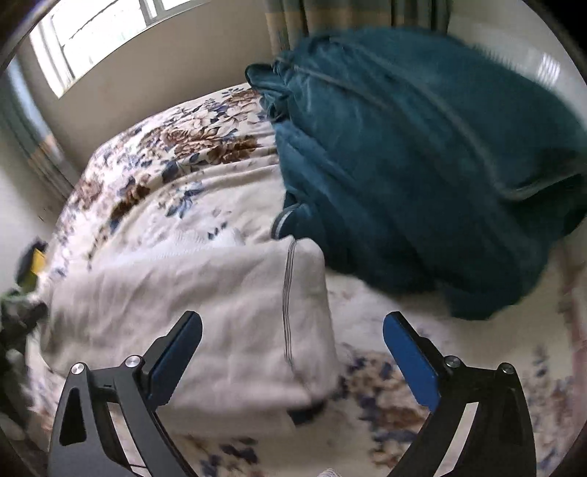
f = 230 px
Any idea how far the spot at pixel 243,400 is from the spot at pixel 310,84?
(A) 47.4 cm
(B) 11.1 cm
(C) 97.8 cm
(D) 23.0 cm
A
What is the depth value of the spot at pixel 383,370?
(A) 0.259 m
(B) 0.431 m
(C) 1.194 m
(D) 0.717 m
A
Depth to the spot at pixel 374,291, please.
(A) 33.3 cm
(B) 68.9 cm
A
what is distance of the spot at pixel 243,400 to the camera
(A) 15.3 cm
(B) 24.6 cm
A
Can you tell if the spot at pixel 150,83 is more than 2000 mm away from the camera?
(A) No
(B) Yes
A
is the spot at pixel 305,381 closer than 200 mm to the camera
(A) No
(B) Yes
B
